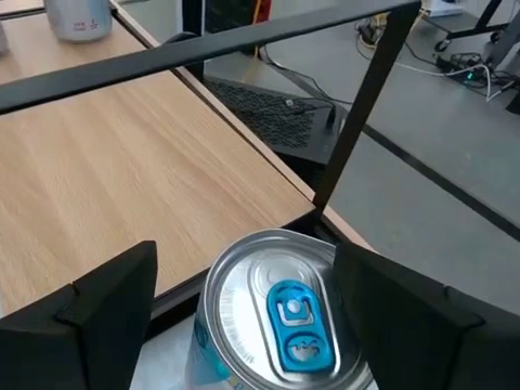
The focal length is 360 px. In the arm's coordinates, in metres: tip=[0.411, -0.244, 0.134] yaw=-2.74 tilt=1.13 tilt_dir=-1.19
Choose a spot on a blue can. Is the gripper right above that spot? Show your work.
Blue can: at (282, 314)
Where the gripper would land: (249, 266)
Error right in the image ≈ 0.008 m
Error up in the image ≈ -0.017 m
Image right, in the arm's axes = (cos(yaw), sin(yaw)) = (cos(-2.74), sin(-2.74)) = (-0.920, -0.391)
Image up, in the arm's axes = (-sin(yaw), cos(yaw)) = (0.391, -0.920)
Move = error right × image right + error up × image up = 0.008 × (-0.920, -0.391) + (-0.017) × (0.391, -0.920) = (-0.014, 0.013) m
New position = tip + move = (0.411, -0.244) + (-0.014, 0.013) = (0.397, -0.231) m
Length of the move = √((-0.014)² + 0.013²) = 0.019 m
Lined up (within 0.02 m)? 0.019 < 0.02, so yes
